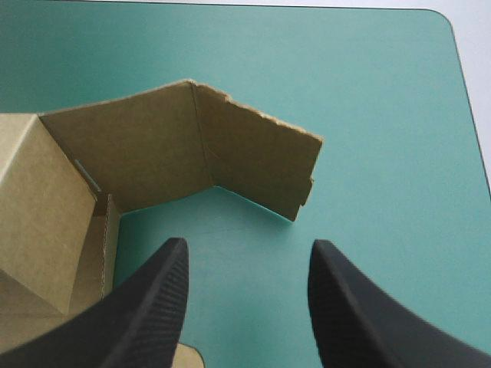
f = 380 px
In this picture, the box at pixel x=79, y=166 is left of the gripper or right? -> left
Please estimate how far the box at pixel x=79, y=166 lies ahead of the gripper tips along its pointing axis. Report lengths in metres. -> 0.204
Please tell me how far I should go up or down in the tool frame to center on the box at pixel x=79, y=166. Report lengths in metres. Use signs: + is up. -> -0.043
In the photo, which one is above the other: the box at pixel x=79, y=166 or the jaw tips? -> the box at pixel x=79, y=166
